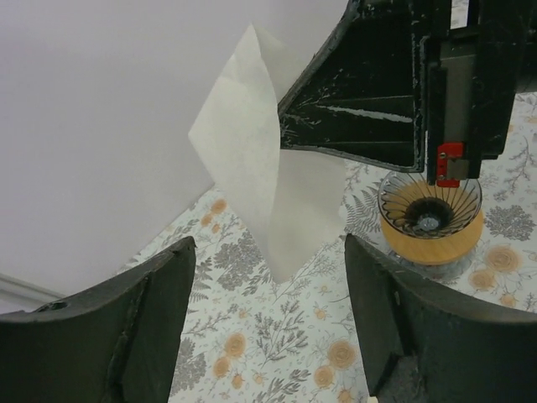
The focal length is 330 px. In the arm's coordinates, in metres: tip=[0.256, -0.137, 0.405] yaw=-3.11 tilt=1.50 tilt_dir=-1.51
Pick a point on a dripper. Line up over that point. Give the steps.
Dripper: at (430, 204)
Spot straight below the gripper: (398, 373)
Gap right in the picture ≈ 0.096 m
Gap up in the picture ≈ 0.179 m
Picture right, in the arm's axes = (cos(yaw), sin(yaw)) = (cos(-3.11), sin(-3.11)) = (-1.000, -0.032)
Picture up, in the arm's axes = (-sin(yaw), cos(yaw)) = (0.032, -1.000)
Move = gap right × picture right + gap up × picture up = 0.096 × (-1.000, -0.032) + 0.179 × (0.032, -1.000) = (-0.090, -0.182) m
Goal = tip + move = (0.256, -0.137) + (-0.090, -0.182) = (0.166, -0.319) m
Distance to move = √((-0.090)² + (-0.182)²) = 0.203 m
Lined up before the move (within 0.02 m)? 0.203 ≥ 0.02, so no
